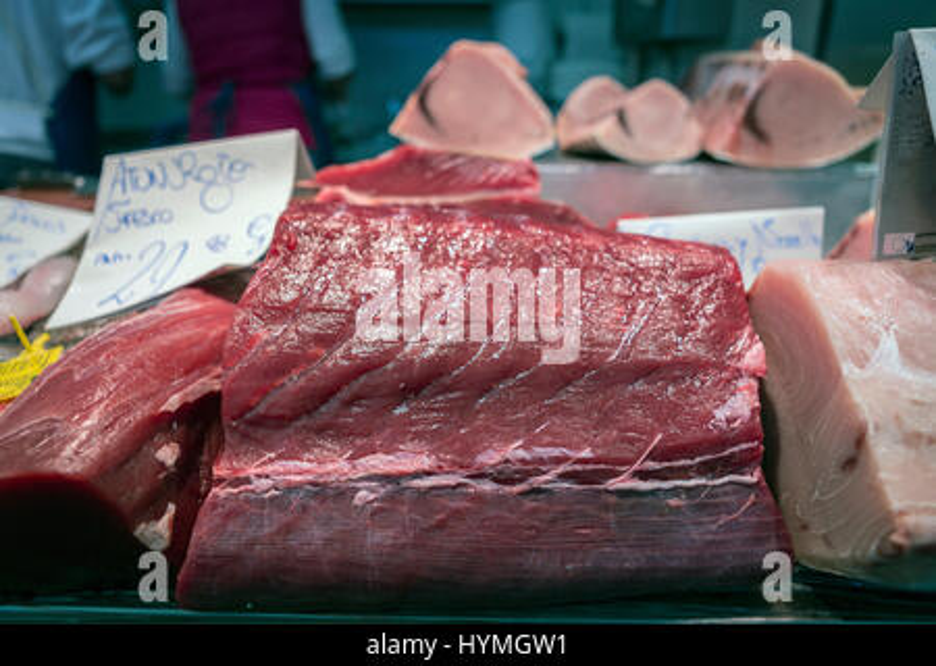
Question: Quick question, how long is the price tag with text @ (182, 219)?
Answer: 19.1 centimeters

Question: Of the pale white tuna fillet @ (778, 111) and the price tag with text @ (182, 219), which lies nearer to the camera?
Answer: the price tag with text

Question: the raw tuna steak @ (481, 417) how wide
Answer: 23.1 centimeters

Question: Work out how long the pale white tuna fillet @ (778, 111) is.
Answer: 16.0 centimeters

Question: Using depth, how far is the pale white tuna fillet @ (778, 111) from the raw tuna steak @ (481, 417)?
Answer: 44.6 centimeters

